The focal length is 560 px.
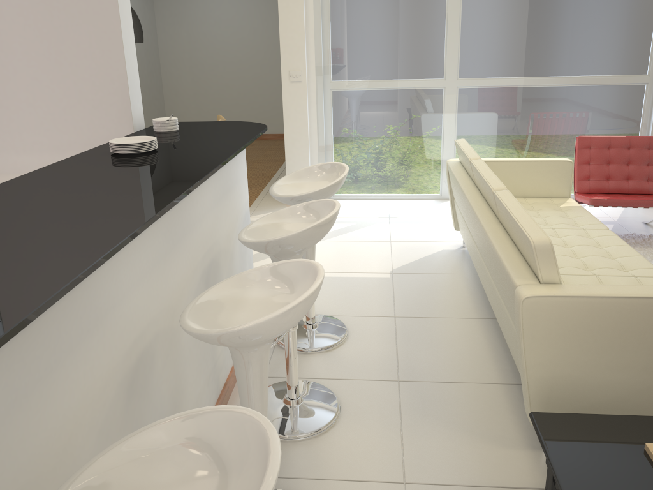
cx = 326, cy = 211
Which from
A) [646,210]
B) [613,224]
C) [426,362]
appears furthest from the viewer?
[646,210]

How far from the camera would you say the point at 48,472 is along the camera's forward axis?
1280 mm

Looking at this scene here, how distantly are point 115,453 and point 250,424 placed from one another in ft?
0.94

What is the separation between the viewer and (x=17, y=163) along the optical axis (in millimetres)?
3298

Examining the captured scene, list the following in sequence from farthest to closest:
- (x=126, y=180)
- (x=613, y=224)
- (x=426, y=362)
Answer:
(x=613, y=224), (x=426, y=362), (x=126, y=180)

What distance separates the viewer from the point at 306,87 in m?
5.75

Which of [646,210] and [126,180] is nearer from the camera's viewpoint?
[126,180]

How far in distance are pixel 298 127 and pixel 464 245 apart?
2.19 metres

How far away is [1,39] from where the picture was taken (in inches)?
122

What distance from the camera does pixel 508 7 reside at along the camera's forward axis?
18.1 ft

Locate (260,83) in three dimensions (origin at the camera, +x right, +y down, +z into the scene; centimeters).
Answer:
(-116, -225, 995)

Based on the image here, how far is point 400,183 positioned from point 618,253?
2996 millimetres

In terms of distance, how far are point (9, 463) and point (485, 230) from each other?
7.53 ft

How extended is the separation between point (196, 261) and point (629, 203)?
3694 millimetres

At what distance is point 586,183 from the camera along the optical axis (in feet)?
16.4

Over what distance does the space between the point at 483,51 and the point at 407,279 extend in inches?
110

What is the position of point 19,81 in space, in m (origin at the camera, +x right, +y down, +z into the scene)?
(-1.72, -0.72, 3.16)

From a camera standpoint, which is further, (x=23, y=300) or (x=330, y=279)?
(x=330, y=279)

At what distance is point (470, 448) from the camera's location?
240 cm

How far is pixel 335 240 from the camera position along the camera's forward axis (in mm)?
4942

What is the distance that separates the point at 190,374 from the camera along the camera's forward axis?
2.25 m

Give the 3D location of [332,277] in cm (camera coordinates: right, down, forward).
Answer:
(4, 49, 417)

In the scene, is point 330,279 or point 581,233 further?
point 330,279
